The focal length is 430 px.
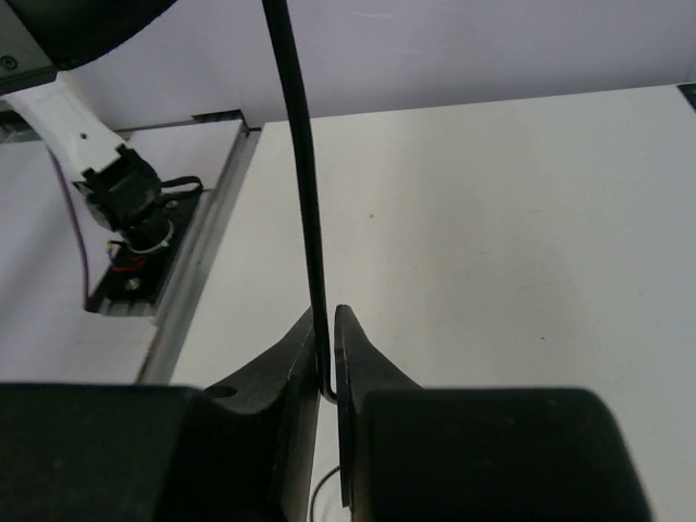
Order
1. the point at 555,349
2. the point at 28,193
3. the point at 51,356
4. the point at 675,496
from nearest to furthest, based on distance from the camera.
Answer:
1. the point at 675,496
2. the point at 555,349
3. the point at 51,356
4. the point at 28,193

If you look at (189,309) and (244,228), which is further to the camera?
(244,228)

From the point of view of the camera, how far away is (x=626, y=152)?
22.37 inches

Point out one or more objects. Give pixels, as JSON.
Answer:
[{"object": "thin cable", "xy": [299, 163]}]

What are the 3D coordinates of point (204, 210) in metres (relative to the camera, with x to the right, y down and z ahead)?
(-0.218, -0.087, 0.646)

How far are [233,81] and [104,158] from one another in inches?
13.60

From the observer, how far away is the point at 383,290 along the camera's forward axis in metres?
0.494

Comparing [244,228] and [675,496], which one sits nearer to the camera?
[675,496]

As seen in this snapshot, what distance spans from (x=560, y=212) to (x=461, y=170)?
0.146 metres

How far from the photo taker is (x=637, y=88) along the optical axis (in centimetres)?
65.1

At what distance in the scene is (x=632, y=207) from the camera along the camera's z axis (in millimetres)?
509

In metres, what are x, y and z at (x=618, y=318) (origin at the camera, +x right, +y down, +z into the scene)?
(0.272, 0.051, 0.426)

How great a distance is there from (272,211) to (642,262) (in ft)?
1.516

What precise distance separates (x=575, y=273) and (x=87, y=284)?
61.7 cm

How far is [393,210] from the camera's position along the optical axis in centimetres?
57.3

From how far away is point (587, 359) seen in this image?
405 mm

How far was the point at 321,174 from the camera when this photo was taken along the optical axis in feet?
2.117

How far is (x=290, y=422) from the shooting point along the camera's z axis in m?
0.068
